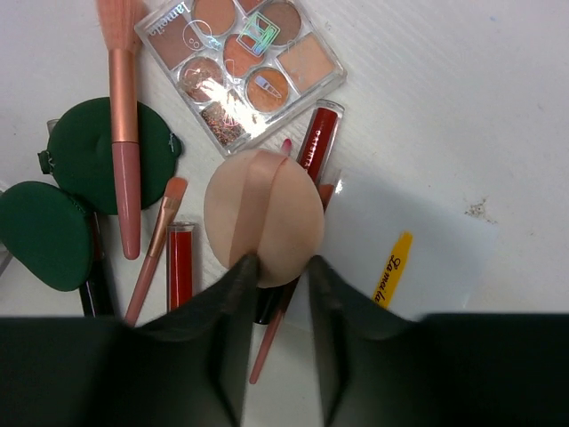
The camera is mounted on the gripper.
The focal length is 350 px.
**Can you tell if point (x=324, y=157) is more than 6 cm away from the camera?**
Yes.

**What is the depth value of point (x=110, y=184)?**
15.5 cm.

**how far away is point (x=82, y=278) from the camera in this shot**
15.2 cm.

